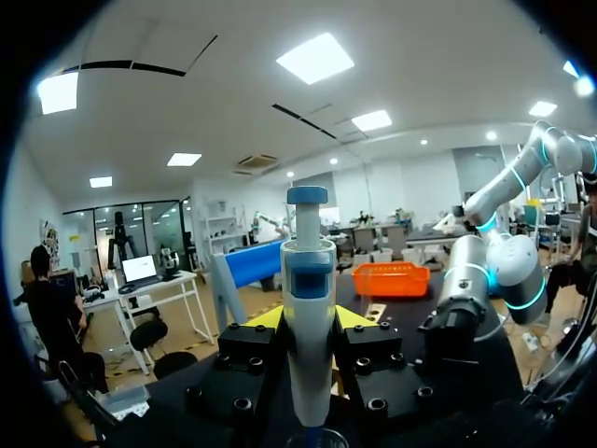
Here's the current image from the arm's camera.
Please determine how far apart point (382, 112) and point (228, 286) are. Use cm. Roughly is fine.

325 cm

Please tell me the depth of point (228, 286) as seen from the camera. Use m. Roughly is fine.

0.32 m

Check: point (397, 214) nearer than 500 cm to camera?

yes

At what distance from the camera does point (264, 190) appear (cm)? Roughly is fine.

593 cm

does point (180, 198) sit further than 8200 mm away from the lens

no

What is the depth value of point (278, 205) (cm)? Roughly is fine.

628 cm

